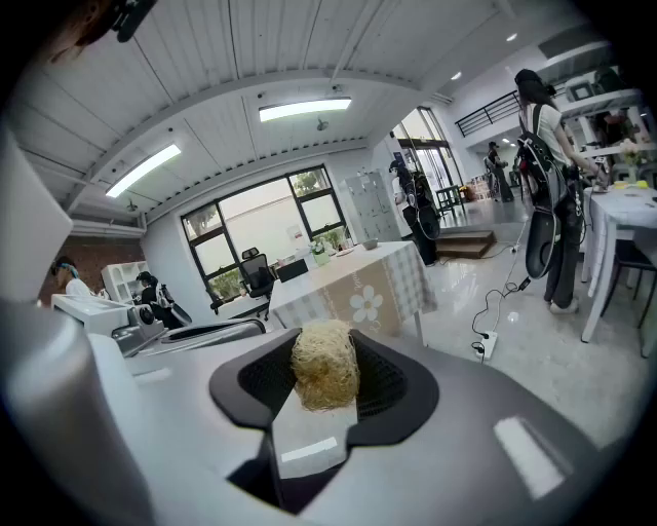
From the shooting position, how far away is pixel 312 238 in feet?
11.452

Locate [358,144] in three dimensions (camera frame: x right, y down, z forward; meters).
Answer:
(0.773, -2.770, 3.301)

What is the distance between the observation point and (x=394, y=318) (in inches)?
30.18

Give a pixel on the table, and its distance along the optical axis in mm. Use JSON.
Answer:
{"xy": [353, 284], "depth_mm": 686}

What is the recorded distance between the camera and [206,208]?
9.309ft

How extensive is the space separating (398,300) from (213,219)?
3738 millimetres

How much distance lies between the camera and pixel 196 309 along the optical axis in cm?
259.4

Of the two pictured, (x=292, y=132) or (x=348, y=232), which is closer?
(x=292, y=132)

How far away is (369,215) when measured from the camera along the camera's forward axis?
9.974 ft

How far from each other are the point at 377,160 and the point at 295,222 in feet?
8.645

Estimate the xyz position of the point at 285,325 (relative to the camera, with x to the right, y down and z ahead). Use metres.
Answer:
(-0.176, 0.291, 0.617)

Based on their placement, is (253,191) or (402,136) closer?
(253,191)

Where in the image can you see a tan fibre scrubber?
(324, 367)

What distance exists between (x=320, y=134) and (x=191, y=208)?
3.126 m

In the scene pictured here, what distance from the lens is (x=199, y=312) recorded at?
8.572 ft

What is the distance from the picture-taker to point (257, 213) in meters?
3.169

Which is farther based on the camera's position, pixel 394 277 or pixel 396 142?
pixel 396 142

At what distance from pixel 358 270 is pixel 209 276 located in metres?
3.585

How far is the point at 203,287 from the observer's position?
2.835m
